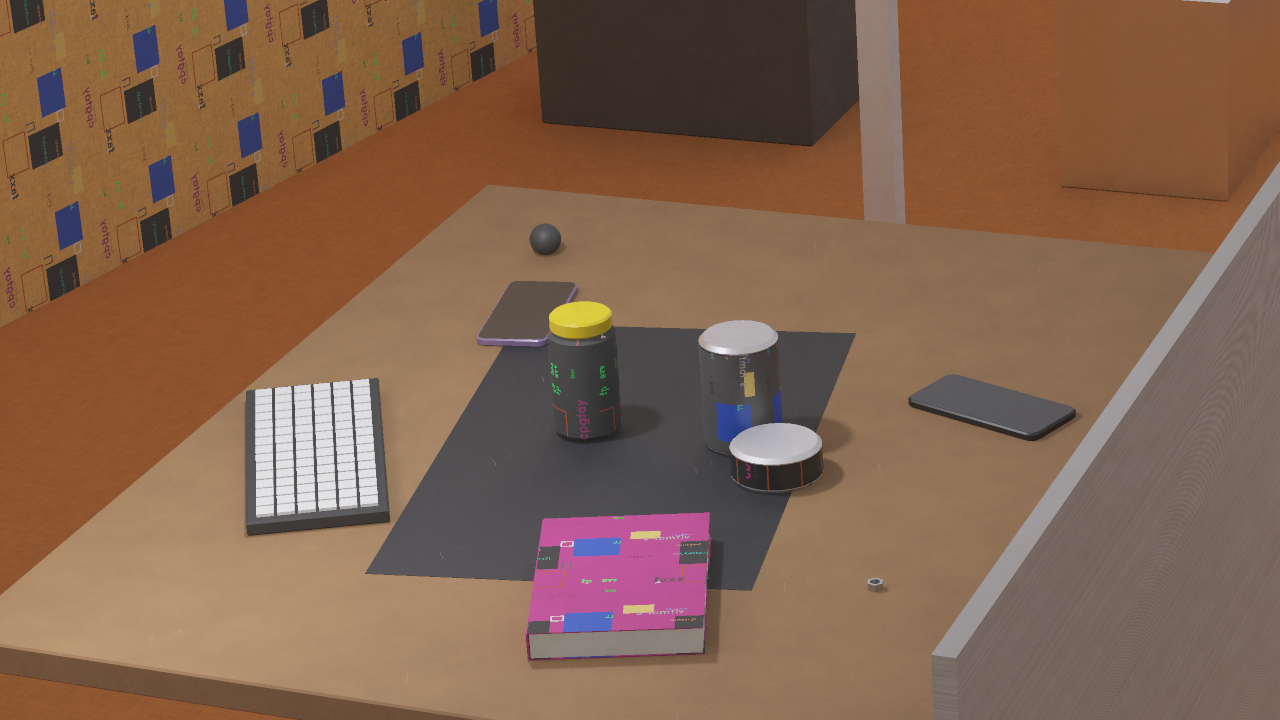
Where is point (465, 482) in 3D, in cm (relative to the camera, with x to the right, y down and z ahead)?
(-16.2, 11.4, 352.6)

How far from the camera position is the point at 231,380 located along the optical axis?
237.49 inches

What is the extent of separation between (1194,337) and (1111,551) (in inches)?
11.23

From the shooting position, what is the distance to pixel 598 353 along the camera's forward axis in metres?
3.554

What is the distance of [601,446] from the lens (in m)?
3.580

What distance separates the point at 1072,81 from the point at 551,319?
10.057 feet

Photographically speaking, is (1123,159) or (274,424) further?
(1123,159)

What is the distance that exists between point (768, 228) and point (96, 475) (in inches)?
77.00

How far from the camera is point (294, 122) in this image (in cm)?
683.6

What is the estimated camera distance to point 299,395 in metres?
3.691

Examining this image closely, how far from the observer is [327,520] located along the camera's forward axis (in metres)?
3.451

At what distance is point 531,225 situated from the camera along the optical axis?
13.486ft

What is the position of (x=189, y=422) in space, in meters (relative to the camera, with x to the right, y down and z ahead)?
(-0.698, 0.097, 5.893)

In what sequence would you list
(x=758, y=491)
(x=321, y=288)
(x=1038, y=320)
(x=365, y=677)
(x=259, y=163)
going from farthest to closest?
(x=259, y=163), (x=321, y=288), (x=1038, y=320), (x=758, y=491), (x=365, y=677)

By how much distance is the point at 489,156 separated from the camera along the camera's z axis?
22.598 feet

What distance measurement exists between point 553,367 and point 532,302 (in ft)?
1.066

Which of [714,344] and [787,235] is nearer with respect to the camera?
[714,344]
